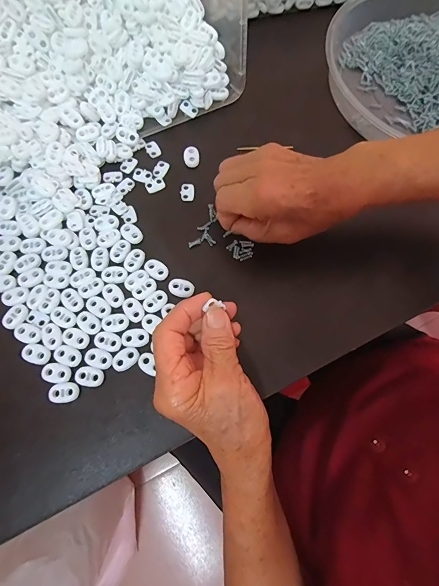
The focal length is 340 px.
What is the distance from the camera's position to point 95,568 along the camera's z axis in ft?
1.31

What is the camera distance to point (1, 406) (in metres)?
0.26

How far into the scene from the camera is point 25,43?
0.32 metres

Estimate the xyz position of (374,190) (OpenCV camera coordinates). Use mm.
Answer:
(112, -74, 243)

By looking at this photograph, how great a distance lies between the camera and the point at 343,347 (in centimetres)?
27.9

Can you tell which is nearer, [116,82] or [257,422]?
[257,422]

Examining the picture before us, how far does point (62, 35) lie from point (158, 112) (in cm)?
11.3

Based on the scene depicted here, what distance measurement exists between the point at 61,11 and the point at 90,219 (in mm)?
205

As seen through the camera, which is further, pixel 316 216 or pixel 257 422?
pixel 316 216

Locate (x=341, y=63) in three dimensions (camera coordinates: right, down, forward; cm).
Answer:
(14.1, -26.5, 38.7)

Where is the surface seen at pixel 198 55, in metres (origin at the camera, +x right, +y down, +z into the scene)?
(-0.021, -0.235, 0.332)

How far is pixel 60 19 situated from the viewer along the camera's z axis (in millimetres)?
324

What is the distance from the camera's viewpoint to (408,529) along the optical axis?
0.22 metres

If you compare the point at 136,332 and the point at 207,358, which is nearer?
the point at 207,358

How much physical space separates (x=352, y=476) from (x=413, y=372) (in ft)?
0.38

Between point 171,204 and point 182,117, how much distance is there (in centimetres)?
10.2

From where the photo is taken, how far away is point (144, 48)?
0.34 metres

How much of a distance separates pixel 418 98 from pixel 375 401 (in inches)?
13.01

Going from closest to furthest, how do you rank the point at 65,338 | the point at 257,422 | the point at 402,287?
the point at 257,422, the point at 65,338, the point at 402,287

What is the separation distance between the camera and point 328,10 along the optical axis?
0.42 m

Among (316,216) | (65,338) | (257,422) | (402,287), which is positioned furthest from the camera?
(402,287)

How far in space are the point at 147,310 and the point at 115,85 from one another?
0.23 metres

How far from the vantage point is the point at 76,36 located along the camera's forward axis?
326 millimetres
